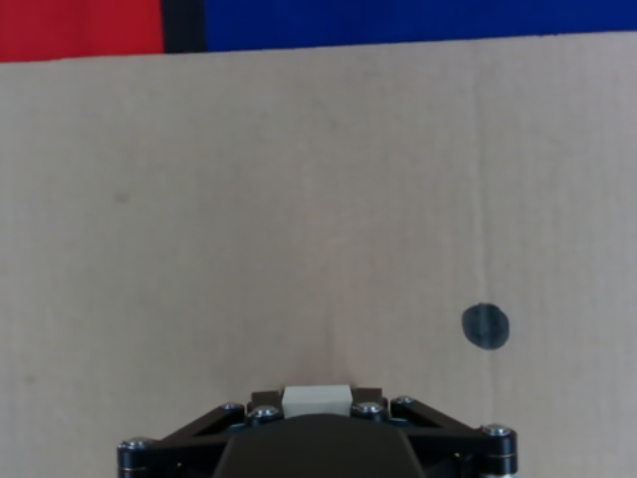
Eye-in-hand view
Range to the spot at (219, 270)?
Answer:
Around 28.2 cm.
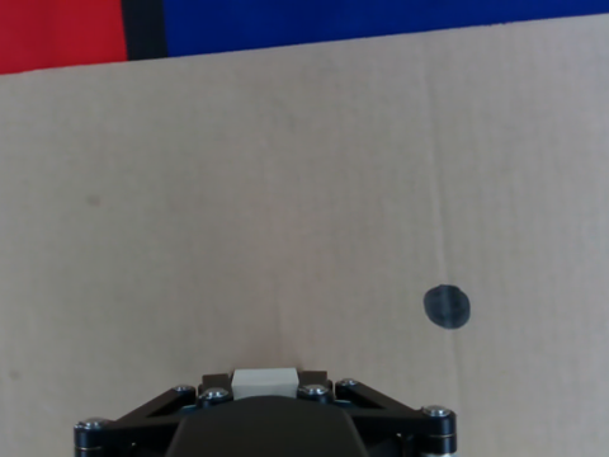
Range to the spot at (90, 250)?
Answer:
Around 27.8 cm.
